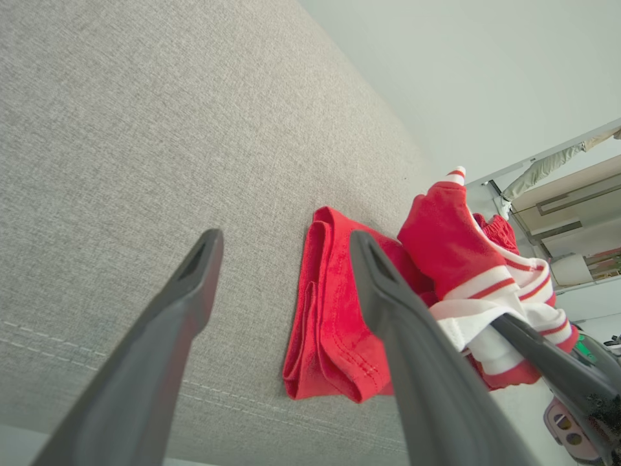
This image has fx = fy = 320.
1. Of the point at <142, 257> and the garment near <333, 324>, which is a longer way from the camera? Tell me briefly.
The garment near <333, 324>, I'd say.
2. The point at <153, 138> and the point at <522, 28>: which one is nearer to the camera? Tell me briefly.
The point at <153, 138> is nearer the lens.
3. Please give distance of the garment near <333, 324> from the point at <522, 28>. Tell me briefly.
30.1 inches
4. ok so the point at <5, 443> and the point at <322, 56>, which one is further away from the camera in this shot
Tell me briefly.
Farther: the point at <322, 56>
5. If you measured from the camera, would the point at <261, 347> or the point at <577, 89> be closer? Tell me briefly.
The point at <261, 347>, I think.
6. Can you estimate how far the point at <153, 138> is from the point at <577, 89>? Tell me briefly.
They're about 36.7 inches apart.
